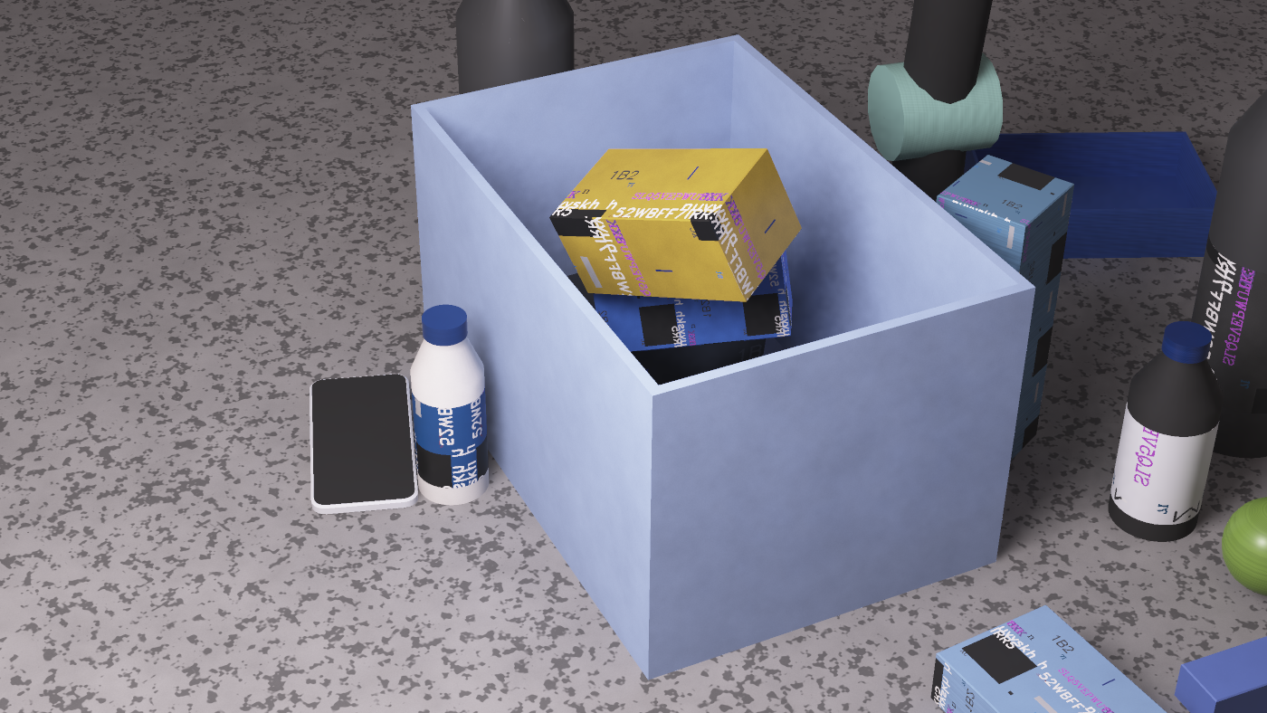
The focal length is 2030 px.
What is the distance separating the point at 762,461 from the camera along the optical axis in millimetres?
1208

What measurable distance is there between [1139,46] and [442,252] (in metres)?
0.869

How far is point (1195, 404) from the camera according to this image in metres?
1.318

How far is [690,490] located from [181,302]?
0.584 metres

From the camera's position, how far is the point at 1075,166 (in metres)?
1.769

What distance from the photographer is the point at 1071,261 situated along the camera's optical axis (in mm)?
1668

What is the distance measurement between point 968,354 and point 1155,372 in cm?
16.3

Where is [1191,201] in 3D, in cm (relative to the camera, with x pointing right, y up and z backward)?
(47.6, 13.2, -173.3)

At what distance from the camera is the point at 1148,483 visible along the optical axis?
1.355m

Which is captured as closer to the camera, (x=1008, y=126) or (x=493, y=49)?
(x=493, y=49)

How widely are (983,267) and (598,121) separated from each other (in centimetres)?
34.9

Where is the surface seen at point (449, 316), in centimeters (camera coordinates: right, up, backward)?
(-12.2, 2.7, -134.6)

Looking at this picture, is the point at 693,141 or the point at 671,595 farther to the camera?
the point at 693,141

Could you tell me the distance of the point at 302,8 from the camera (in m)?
2.047

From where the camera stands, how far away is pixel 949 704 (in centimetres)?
123.7

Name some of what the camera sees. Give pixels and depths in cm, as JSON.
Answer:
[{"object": "bottle", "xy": [449, 410], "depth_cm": 135.9}, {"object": "box", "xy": [677, 223], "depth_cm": 126.5}]

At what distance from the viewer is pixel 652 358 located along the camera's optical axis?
1.474 meters
